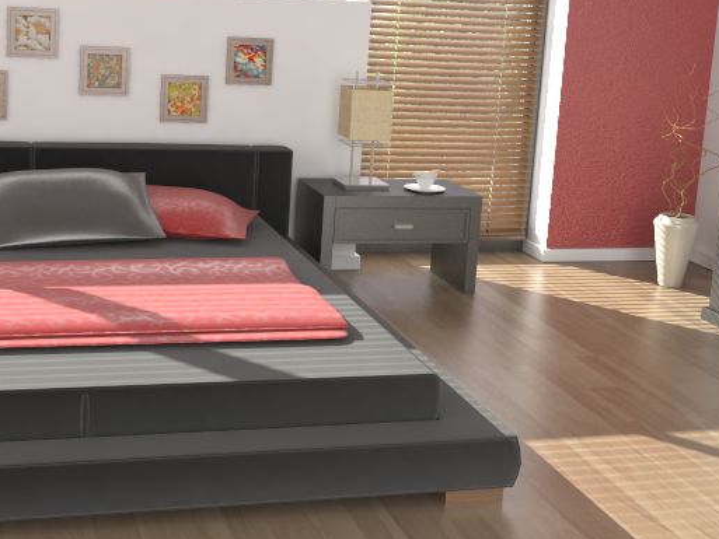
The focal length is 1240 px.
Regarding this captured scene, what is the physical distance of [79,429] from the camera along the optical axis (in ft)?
9.91

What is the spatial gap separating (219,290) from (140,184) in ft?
3.60

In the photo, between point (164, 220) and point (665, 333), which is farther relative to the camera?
point (665, 333)

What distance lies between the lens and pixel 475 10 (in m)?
5.87

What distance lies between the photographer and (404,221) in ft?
17.0

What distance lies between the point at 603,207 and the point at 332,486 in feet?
10.9

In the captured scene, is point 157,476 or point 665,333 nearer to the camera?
point 157,476

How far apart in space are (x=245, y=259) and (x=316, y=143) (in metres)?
1.38

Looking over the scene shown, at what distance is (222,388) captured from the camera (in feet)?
10.2

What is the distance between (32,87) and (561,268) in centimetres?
258

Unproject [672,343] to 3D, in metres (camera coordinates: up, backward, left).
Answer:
(-0.28, -4.82, -1.19)

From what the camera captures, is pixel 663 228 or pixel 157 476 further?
pixel 663 228

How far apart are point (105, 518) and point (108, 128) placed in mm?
2456

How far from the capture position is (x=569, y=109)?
5.89 m

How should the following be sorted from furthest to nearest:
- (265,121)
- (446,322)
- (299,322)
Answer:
1. (265,121)
2. (446,322)
3. (299,322)

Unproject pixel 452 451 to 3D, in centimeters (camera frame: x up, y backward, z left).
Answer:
(-46, -318, -23)

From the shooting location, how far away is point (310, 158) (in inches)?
214

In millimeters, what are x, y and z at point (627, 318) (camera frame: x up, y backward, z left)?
(-197, -5132, -1088)

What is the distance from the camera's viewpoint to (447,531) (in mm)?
3108

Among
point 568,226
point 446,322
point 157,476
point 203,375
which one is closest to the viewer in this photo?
point 157,476

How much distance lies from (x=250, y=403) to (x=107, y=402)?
36 centimetres

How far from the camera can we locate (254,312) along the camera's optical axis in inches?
140

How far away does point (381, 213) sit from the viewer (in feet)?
16.9
